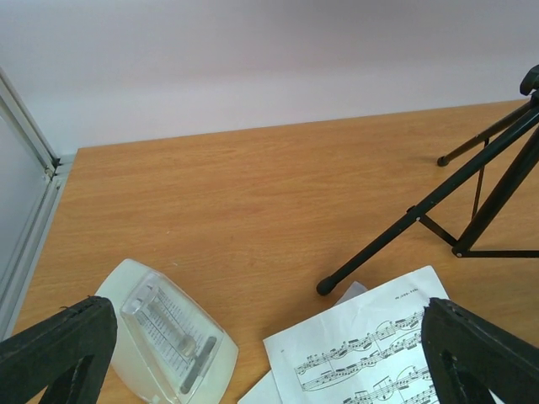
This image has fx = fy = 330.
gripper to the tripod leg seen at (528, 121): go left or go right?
It's right for the tripod leg seen at (528, 121).
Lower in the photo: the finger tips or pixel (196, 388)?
In the photo, pixel (196, 388) appears lower than the finger tips.
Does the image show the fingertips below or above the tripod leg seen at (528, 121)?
The fingertips appear below the tripod leg seen at (528, 121) in the image.
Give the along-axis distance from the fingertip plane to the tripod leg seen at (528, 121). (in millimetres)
About 222 millimetres.
